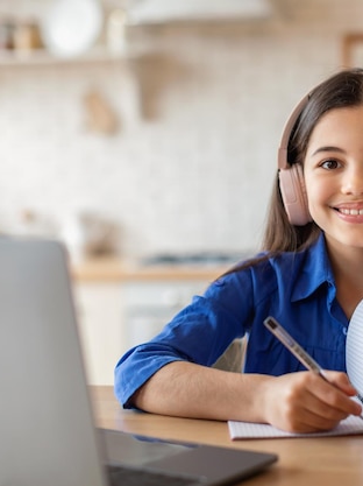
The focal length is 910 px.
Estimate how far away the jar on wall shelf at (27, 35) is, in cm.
386.7
